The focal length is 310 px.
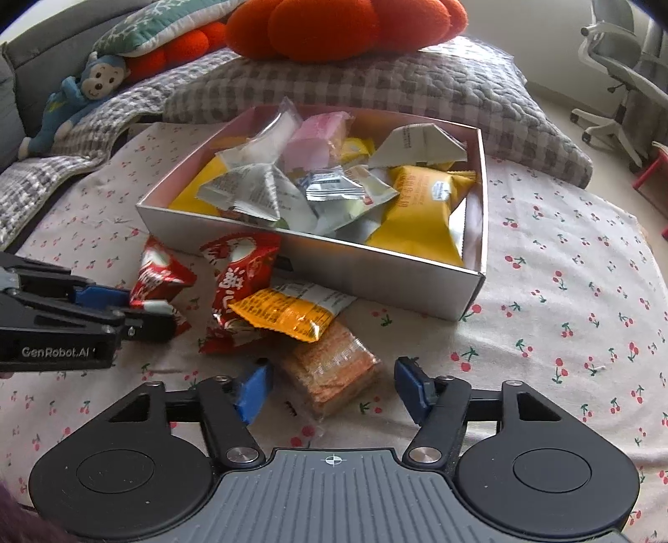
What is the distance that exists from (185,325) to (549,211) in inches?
12.95

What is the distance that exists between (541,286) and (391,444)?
15.8cm

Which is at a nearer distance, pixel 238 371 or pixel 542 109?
pixel 238 371

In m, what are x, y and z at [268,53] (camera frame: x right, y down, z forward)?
(-0.093, -0.329, 0.339)

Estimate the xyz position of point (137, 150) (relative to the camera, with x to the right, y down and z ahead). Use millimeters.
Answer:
(-303, -211, 375)

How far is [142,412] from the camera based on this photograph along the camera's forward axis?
2.89 inches

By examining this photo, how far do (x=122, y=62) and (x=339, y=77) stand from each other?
54.0 centimetres

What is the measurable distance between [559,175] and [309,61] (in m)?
0.344

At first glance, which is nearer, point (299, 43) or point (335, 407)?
point (335, 407)

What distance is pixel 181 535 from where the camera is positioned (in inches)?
1.31

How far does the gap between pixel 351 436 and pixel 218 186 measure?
179 mm

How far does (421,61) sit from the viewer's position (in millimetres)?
328

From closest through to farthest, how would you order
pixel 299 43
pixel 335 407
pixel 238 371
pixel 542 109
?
pixel 335 407 < pixel 238 371 < pixel 299 43 < pixel 542 109

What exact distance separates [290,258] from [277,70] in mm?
330

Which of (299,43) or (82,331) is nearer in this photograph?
(82,331)

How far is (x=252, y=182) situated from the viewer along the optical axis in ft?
0.619

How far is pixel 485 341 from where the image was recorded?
17.4 cm

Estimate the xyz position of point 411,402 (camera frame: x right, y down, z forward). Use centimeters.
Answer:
(2.6, 3.8, 9.7)

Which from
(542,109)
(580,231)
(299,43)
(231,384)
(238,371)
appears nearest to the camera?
(231,384)

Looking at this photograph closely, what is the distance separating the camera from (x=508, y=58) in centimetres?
43.4

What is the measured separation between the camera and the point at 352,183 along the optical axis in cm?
19.9

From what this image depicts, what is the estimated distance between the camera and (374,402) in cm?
15.7

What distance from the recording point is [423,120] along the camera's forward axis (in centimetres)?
26.6
